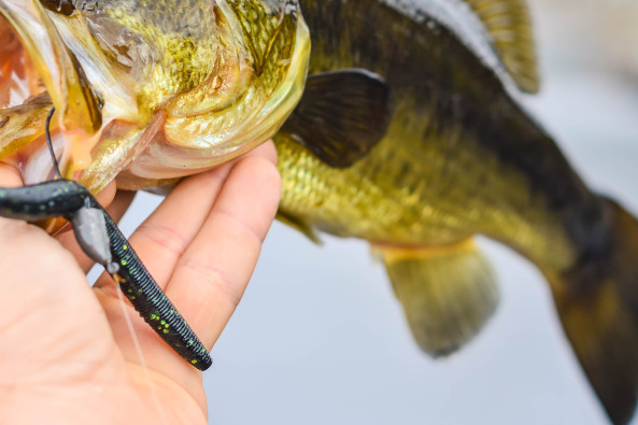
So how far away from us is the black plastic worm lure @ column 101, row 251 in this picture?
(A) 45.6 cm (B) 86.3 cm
A
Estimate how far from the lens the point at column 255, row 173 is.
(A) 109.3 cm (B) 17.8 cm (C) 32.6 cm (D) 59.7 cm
D
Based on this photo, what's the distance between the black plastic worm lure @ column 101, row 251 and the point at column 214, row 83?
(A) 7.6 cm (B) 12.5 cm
B
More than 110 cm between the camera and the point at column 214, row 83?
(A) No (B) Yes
A
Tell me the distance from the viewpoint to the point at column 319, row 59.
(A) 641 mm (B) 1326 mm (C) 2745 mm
A
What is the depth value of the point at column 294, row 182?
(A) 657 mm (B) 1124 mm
A
